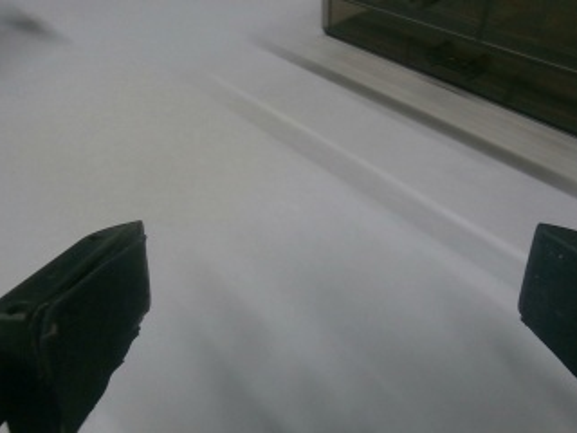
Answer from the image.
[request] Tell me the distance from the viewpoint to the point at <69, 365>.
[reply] 61mm
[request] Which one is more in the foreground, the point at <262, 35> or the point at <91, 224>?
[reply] the point at <91, 224>
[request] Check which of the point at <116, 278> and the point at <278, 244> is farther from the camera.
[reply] the point at <278, 244>
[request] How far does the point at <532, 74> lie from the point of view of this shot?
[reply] 210mm
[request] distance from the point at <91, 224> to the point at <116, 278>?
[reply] 132mm
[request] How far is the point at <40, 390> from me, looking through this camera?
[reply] 57mm
